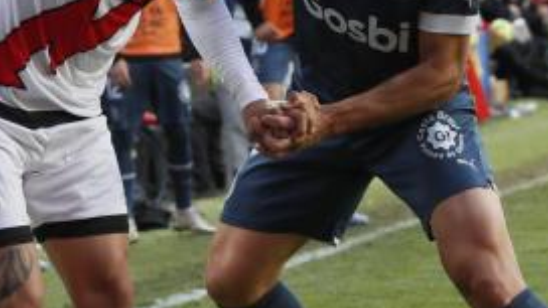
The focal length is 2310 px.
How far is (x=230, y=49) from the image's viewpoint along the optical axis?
256 inches

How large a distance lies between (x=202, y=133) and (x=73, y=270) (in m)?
10.1

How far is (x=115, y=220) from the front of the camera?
20.0ft

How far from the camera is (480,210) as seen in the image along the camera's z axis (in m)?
6.20

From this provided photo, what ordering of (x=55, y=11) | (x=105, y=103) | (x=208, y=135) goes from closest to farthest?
(x=55, y=11) < (x=105, y=103) < (x=208, y=135)

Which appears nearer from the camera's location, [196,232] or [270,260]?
[270,260]

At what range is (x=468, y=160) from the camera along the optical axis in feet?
20.9

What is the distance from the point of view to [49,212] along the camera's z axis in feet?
19.9

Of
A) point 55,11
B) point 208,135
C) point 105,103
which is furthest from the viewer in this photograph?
point 208,135

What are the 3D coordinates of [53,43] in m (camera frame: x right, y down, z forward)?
(-0.57, -0.29, 5.97)

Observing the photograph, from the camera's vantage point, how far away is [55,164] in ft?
20.0

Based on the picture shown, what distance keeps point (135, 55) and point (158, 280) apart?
218 cm

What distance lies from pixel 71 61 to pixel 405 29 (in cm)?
97

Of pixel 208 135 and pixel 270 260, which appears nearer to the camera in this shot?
pixel 270 260

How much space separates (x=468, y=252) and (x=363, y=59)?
2.35 feet

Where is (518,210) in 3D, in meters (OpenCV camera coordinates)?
(1.53, 0.35, 14.50)

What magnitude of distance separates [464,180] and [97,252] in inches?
40.7

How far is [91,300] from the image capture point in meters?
6.01

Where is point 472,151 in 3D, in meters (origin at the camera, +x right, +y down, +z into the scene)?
(0.55, -0.01, 6.42)

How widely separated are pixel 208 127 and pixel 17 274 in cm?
1023

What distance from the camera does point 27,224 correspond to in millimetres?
5965

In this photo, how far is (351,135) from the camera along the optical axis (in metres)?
6.53

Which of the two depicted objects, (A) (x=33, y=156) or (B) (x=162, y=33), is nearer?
(A) (x=33, y=156)
